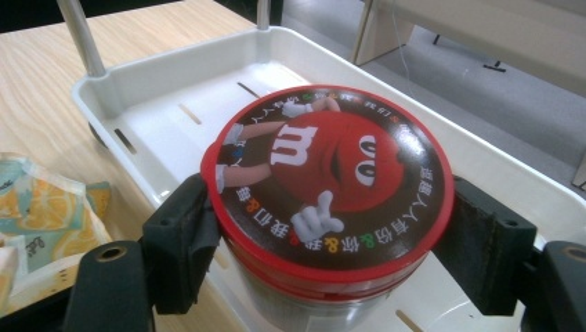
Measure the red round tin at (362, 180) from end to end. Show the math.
Physical span: about 6.5 cm
Endpoints: (223, 230), (442, 152)
Apparent span = sqrt((442 - 223)^2 + (230 - 152)^2) = 232 px
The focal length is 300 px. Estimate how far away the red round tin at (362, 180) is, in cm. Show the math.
Distance from the camera = focal length * physical span / apparent span = 300 * 6.5 / 232 = 8.4 cm
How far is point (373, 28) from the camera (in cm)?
170.5
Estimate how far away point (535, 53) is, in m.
1.221
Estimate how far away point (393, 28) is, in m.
1.862
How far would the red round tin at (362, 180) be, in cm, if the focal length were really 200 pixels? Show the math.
Distance from the camera = focal length * physical span / apparent span = 200 * 6.5 / 232 = 5.6 cm
